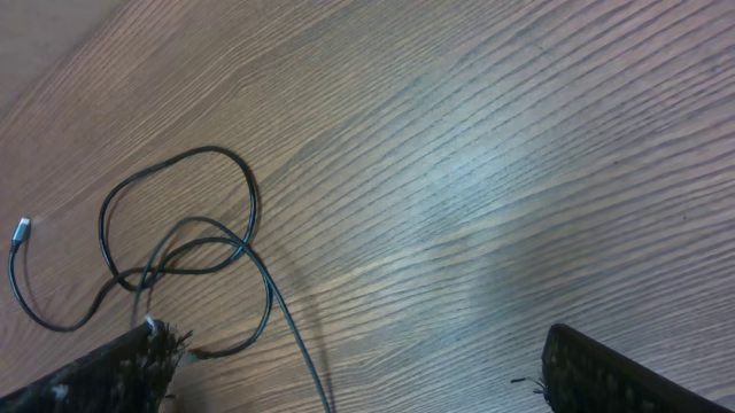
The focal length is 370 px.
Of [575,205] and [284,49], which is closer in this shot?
[575,205]

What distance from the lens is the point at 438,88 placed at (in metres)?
0.296

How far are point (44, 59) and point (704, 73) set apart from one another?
652 millimetres

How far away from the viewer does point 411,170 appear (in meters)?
0.302

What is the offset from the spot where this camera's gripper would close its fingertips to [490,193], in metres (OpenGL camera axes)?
(0.096, 0.044, -0.187)

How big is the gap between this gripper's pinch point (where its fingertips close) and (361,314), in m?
0.229

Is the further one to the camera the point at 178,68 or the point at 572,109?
the point at 178,68

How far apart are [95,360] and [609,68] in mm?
315

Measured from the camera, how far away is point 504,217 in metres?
0.279

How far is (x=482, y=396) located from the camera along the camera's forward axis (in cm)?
28.3

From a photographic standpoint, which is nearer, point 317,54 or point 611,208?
point 611,208

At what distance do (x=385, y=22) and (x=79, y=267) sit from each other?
43.4 centimetres

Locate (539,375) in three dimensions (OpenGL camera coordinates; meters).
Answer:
(0.128, -0.125, -0.270)

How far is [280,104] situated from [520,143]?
21.0cm

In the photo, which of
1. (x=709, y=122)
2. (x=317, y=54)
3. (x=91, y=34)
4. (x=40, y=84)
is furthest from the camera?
(x=40, y=84)

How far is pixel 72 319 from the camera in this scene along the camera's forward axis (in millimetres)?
434

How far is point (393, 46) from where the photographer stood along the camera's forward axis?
0.309 metres

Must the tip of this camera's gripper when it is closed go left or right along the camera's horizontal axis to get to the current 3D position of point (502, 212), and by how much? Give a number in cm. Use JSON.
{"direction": "right", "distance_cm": 10.4}

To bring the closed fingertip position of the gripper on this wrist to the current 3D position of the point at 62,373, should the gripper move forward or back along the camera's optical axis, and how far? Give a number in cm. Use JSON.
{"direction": "back", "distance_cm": 3.1}

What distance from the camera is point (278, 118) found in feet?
1.129

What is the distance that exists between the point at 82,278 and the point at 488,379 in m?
0.451

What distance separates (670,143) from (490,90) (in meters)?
0.122

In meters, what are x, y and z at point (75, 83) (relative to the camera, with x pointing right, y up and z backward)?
(-0.342, 0.145, -0.437)

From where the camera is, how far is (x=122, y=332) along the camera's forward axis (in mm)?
408

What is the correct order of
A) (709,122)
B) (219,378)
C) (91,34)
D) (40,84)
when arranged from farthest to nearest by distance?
(40,84) > (91,34) > (219,378) > (709,122)

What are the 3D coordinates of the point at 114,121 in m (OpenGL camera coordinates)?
(-0.281, 0.094, -0.415)

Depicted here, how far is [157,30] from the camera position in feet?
1.294
